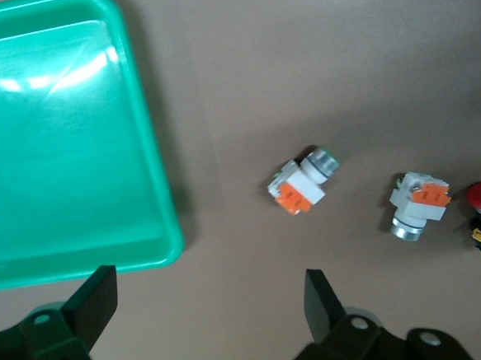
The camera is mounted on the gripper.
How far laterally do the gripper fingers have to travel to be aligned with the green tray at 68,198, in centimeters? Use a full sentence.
Compared with the fingertips, the green tray at 68,198 sits off to the side by 15.3 cm to the left.
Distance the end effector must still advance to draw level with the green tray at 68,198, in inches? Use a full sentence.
The gripper's remaining advance to be level with the green tray at 68,198 is 6.1 in.
